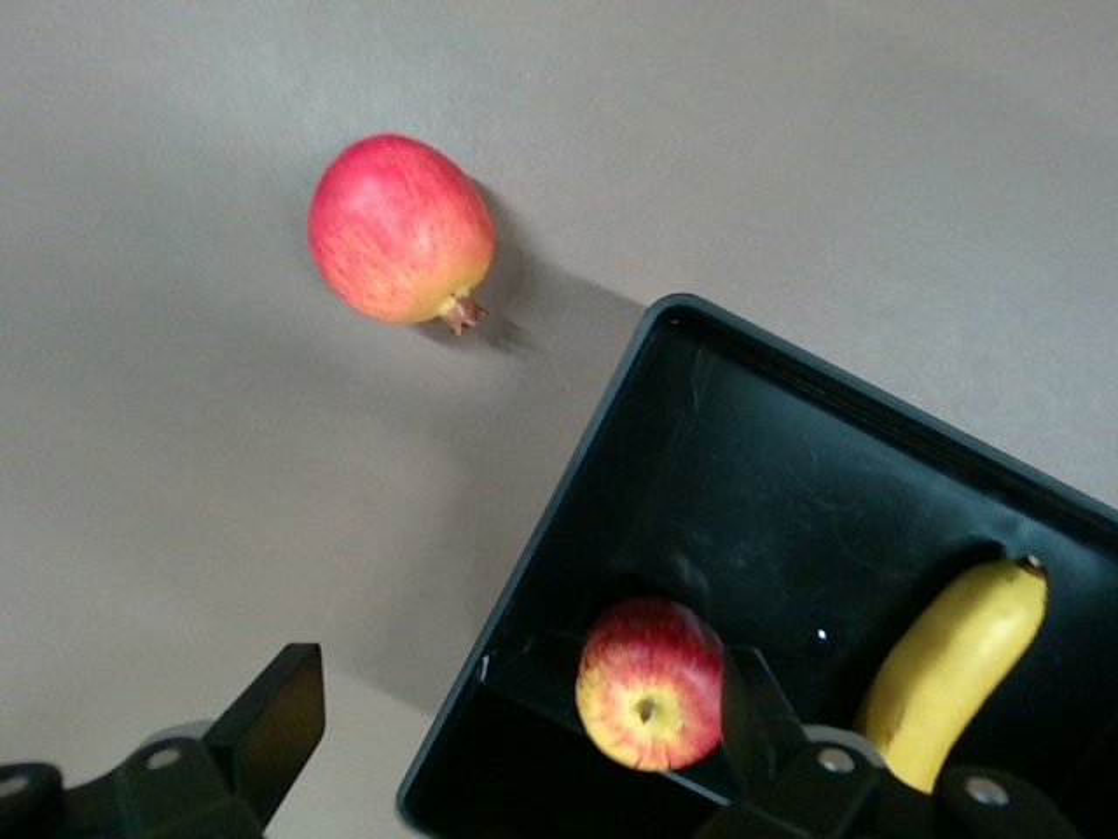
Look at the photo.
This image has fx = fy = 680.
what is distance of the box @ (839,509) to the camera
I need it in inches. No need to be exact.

13

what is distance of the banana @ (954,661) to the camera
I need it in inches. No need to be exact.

12

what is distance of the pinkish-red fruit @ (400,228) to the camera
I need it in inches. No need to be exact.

10

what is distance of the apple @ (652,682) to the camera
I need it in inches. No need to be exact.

11

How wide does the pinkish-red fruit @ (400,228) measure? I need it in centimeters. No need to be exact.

8

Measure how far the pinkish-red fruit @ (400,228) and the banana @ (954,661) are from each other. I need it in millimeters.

304

